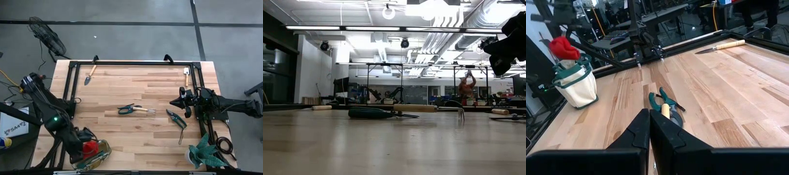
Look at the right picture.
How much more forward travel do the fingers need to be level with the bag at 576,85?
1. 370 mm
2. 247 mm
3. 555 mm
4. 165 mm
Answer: 1
